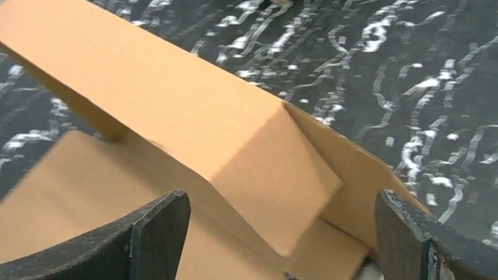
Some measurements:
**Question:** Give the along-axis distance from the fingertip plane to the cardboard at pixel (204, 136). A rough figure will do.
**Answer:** That'd be 0.06 metres.

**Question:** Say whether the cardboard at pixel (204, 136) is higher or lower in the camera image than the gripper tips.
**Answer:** In the camera image, the cardboard at pixel (204, 136) appears higher than the gripper tips.

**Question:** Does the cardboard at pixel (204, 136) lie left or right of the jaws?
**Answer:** For the cardboard at pixel (204, 136), it's left.

